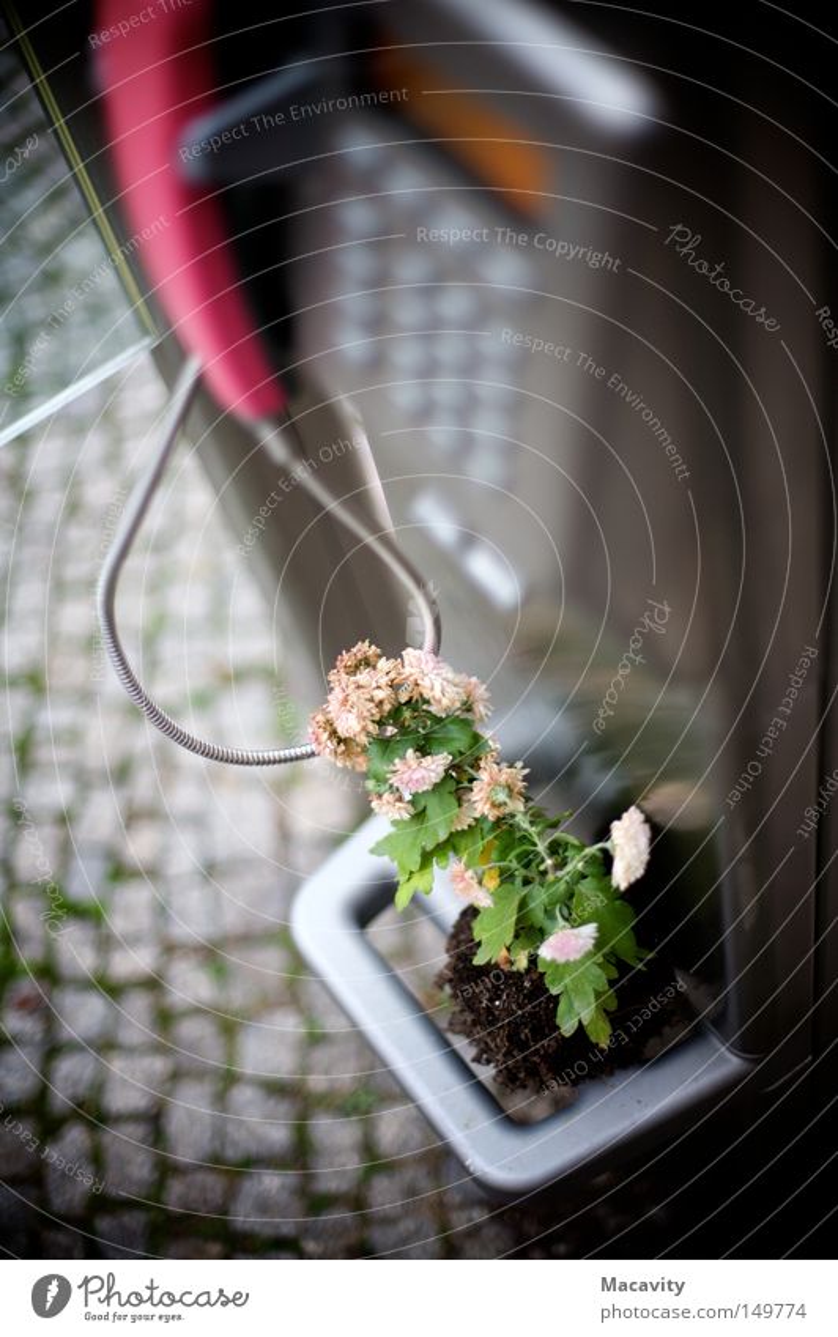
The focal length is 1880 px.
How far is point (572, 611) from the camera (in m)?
1.343
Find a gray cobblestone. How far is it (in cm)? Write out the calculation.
Pixel: (194, 1120)
Edge pixels: (189, 1162), (194, 1077)
Size in pixels = √((194 - 189)² + (1162 - 1077)²) = 85 px
True size ≈ 8.0 cm
Depth = focal length × true size / size in pixels = 1880 × 8.0 / 85 = 176.9 cm
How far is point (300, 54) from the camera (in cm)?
121.0
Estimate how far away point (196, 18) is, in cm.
122.9
